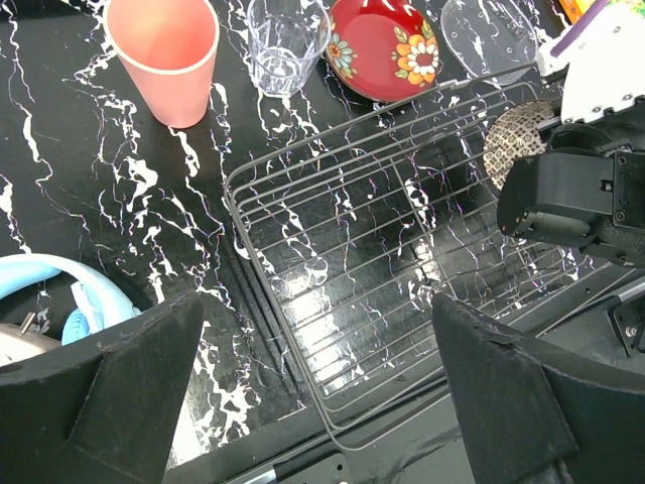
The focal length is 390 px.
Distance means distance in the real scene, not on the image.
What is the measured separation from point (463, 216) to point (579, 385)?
461 millimetres

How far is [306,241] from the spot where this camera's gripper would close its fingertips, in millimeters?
298

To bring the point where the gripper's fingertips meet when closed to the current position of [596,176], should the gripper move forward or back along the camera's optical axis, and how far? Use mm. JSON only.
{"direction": "forward", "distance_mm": 93}

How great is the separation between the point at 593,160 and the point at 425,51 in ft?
1.12

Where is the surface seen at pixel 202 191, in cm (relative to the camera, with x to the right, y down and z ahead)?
(-13.2, -5.9, 42.5)

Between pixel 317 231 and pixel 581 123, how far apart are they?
267mm

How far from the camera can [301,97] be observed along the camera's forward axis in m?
0.47

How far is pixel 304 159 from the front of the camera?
46.1 cm

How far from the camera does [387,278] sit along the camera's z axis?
464 mm

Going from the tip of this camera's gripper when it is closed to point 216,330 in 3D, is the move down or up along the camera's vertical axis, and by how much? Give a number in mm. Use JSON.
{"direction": "down", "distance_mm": 68}

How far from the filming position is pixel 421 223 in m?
0.49

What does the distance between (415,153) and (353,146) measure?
8.4 cm

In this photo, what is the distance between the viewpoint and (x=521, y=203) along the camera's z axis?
0.26 metres

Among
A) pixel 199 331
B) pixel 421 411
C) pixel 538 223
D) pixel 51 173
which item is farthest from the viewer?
pixel 421 411

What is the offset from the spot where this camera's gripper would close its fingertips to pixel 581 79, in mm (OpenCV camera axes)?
(187, -139, 131)

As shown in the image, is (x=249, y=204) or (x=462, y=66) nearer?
(x=249, y=204)

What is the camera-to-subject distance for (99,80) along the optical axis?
1.363 ft

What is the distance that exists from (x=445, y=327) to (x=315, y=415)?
13.05 inches

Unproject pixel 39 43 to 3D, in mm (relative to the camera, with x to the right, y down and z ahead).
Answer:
(-297, -211, 406)

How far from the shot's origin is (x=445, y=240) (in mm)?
492

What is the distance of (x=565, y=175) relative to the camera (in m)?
0.24

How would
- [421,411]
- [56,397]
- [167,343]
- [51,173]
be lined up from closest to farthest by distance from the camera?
[56,397], [167,343], [51,173], [421,411]

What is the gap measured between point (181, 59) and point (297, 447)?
1.380 ft

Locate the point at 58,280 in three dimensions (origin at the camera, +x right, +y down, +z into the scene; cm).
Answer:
(-25.6, 3.4, 37.5)

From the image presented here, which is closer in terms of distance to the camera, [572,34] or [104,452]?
[104,452]

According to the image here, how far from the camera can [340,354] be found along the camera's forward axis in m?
0.44

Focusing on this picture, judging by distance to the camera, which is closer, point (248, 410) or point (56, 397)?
point (56, 397)
